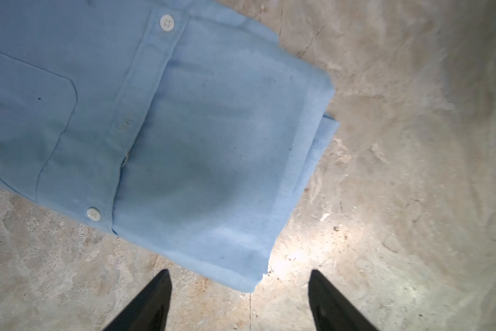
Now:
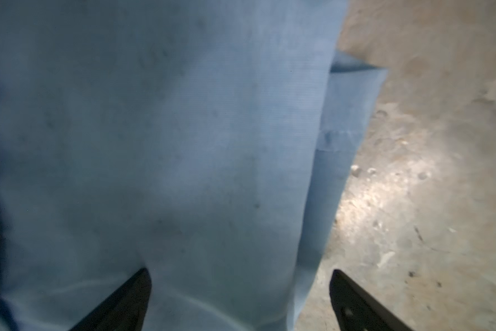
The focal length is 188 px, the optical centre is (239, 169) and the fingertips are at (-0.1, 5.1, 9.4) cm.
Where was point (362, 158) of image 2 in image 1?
[323, 159]
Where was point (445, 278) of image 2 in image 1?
[348, 234]
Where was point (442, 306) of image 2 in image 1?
[346, 251]
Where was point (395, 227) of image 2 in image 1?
[331, 199]
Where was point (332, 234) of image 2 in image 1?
[303, 196]
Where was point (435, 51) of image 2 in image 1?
[357, 124]
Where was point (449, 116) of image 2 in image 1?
[359, 152]
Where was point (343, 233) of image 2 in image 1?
[307, 197]
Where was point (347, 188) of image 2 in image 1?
[315, 171]
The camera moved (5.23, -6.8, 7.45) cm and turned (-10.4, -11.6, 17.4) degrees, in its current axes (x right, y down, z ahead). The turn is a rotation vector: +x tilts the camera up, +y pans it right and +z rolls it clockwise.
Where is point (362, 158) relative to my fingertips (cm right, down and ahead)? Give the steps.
Same point in image 1: (323, 159)
Lens distortion: small
With the camera's turn undone = (323, 159) rotated by (10.4, 11.6, -17.4) degrees = (364, 85)
Parallax in y = 85 - 158 = -73 px
Pixels from centre = 85 - 169 = -84 px
Depth = (focal length × move down - pixels from centre × move ahead) / parallax = (188 × (-6.8) - (-84) × 7.45) / (-73) = (-1278.4 - (-625.8)) / (-73) = -652.6 / (-73) = 8.9 cm
Right of the camera = (x - centre x) × depth / focal length = (362 - 239) × 8.9 / 188 = 5.8 cm
Down from the camera = (y - centre y) × depth / focal length = (158 - 169) × 8.9 / 188 = -0.5 cm
Offset = (right, down, depth) - fingertips = (5.8, -0.5, 8.9) - (-0.1, 5.1, 9.4) = (5.9, -5.6, -0.5) cm
Between the fingers? no
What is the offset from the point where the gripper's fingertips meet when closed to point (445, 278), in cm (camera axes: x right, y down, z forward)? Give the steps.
Same point in image 1: (348, 234)
Lens distortion: small
With the camera's turn undone = (348, 234) rotated by (10.4, 11.6, -17.4) degrees = (413, 160)
Parallax in y = 160 - 278 = -118 px
Pixels from centre = 160 - 169 = -9 px
Depth = (focal length × move down - pixels from centre × move ahead) / parallax = (188 × (-6.8) - (-9) × 7.45) / (-118) = (-1278.4 - (-67.05)) / (-118) = -1211.35 / (-118) = 10.3 cm
Right of the camera ≈ 11.4 cm
Down from the camera ≈ 5.6 cm
Offset = (right, down, depth) - fingertips = (11.4, 5.6, 10.3) - (-0.1, 5.1, 9.4) = (11.5, 0.5, 0.9) cm
Between the fingers? no
